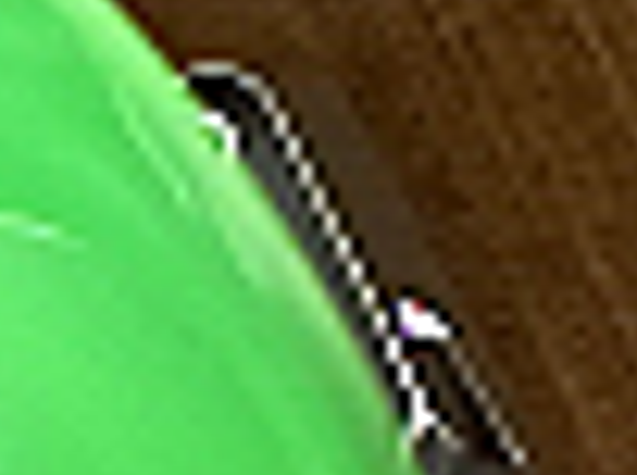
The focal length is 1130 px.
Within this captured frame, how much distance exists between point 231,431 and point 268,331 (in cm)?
6.2

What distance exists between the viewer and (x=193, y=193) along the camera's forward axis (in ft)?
0.349

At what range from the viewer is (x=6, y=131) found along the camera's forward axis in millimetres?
145

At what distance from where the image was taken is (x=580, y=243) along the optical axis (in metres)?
0.920

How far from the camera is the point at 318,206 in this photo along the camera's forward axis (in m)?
0.658

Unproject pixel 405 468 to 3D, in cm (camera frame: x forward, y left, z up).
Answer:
(10.0, -0.8, -2.1)

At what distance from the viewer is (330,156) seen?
708 millimetres

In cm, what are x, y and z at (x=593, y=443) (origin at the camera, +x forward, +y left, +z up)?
(92.7, -22.0, -16.8)

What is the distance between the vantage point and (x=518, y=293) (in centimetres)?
93.4

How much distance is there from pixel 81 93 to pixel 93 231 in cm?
3.3

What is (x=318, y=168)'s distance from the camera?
67.8 cm

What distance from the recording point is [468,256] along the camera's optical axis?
3.086 ft

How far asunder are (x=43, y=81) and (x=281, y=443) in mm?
57

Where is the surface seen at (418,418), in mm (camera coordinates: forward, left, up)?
(627, -54, -101)

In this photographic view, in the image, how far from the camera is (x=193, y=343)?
0.153 metres

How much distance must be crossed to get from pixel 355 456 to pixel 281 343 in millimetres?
12

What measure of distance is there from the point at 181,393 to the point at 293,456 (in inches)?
0.76
